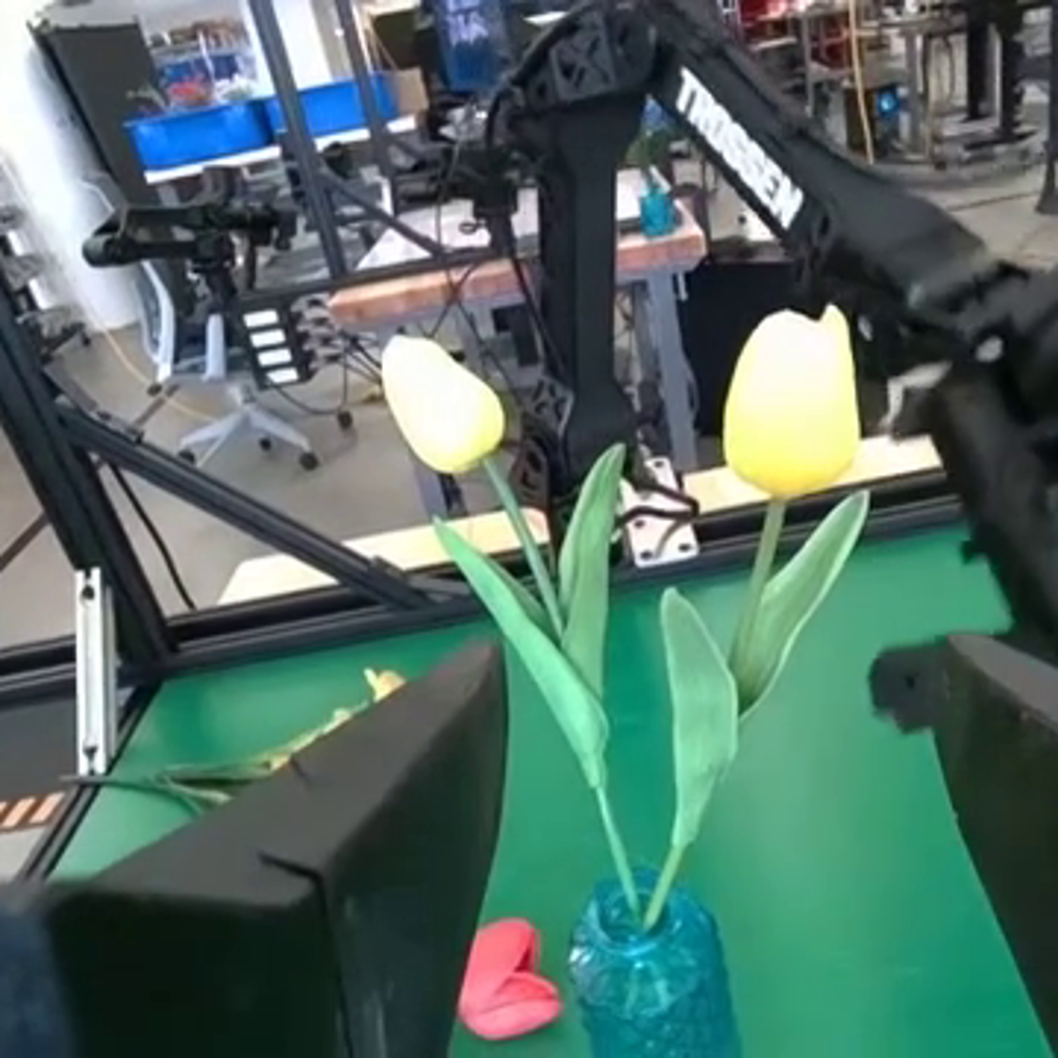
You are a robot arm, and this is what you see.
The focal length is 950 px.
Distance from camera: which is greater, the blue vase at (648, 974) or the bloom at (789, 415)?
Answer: the blue vase
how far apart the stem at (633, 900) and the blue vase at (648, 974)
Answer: about 2.4 cm
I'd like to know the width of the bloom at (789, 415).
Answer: about 3.2 cm
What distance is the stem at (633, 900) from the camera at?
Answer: about 32.1 cm
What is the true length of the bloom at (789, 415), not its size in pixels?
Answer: about 4.6 cm
